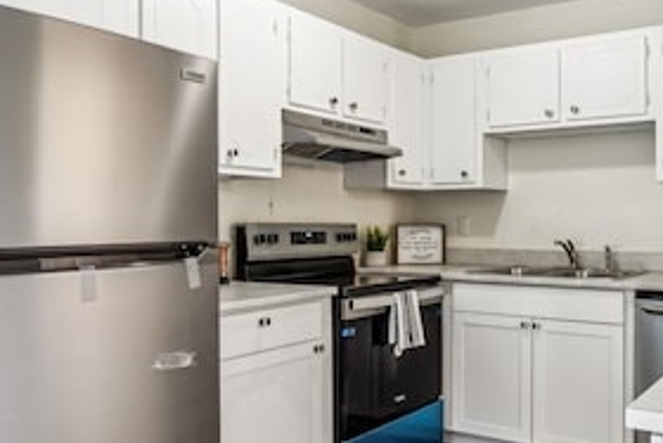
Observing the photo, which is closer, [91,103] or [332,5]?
[91,103]

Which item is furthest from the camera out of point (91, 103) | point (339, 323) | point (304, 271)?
point (304, 271)

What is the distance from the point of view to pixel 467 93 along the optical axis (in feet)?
12.4

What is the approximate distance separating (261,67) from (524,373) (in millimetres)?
1879

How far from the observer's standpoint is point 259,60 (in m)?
3.05

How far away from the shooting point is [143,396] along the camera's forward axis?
1.96 m

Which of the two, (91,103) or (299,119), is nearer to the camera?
(91,103)

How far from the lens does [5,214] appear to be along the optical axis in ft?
5.68

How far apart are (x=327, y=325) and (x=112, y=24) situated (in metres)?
1.36

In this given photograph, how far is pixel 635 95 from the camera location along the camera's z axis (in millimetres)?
3129

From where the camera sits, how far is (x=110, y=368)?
74.6 inches

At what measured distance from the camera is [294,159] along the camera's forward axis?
3667 millimetres

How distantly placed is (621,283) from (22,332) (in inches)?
90.8

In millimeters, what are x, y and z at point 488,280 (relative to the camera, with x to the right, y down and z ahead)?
(809, 302, 3336)

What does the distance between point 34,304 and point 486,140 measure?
8.64ft

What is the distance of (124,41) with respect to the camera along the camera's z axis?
1.95 metres

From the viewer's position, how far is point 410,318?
318 cm

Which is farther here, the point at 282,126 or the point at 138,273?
the point at 282,126

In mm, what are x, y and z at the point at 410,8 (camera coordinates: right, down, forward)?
(504, -1295, 4099)

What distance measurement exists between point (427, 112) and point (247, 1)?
134 cm

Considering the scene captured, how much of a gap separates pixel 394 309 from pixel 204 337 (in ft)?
4.00

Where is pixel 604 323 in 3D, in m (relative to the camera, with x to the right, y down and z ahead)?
(1.27, 0.48, 2.93)

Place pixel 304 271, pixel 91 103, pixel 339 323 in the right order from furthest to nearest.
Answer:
pixel 304 271
pixel 339 323
pixel 91 103
